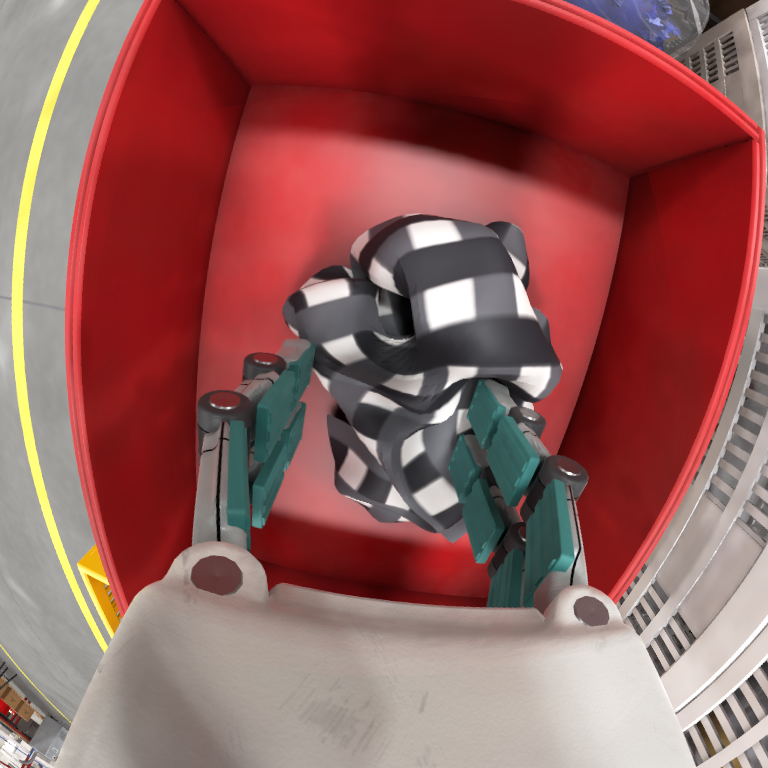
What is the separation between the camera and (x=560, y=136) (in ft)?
0.529

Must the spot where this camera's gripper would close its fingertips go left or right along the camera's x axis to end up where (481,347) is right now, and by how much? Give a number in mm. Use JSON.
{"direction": "right", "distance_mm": 35}

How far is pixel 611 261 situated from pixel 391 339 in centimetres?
14.5

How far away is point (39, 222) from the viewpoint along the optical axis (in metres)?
0.599

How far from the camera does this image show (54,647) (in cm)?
126.5

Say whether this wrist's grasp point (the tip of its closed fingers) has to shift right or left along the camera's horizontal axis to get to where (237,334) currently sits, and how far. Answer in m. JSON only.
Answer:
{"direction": "left", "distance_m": 0.089}

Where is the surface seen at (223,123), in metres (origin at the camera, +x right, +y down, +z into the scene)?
(-0.088, -0.143, 0.156)

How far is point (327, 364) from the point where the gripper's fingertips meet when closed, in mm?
38

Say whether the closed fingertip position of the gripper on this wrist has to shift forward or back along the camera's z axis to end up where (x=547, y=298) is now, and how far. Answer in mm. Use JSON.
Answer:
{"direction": "forward", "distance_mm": 50}

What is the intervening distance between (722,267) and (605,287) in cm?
9.2

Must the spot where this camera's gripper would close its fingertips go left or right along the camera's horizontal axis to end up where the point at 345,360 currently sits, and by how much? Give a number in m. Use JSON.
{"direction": "left", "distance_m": 0.018}

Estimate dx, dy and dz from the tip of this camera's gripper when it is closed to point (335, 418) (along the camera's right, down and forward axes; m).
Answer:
(-0.029, 0.002, 0.063)

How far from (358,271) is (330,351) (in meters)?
0.055

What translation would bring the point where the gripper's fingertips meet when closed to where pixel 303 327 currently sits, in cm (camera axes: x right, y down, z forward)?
(-3.6, -4.2, 0.8)

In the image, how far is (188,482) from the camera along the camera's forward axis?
22.7 centimetres

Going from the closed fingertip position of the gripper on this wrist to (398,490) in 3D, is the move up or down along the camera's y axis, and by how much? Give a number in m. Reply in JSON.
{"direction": "down", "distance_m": 0.033}

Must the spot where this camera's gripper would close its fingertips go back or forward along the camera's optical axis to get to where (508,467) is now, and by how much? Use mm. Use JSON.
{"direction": "back", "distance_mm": 35}

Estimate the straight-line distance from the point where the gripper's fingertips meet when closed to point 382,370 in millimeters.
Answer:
36

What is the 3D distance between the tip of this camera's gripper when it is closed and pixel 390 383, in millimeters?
25

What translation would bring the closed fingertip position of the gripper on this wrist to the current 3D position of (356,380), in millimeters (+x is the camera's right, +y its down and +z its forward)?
(-13, -20, 7)
